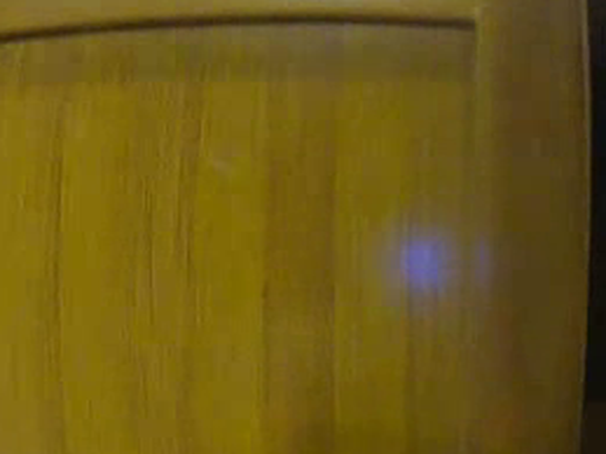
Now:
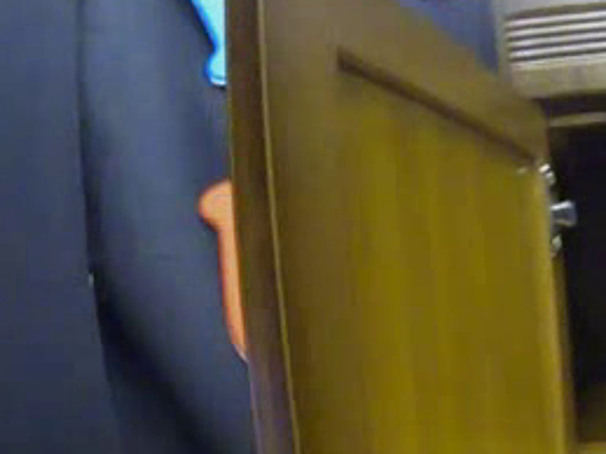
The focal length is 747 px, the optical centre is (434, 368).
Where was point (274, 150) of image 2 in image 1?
moved
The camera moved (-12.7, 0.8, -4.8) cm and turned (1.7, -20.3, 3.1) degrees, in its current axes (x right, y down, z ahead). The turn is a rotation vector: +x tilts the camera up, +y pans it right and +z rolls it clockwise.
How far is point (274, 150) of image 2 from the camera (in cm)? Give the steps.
In image 1: it moved, so can't triangulate
Depth by eye ≈ 13.9 cm
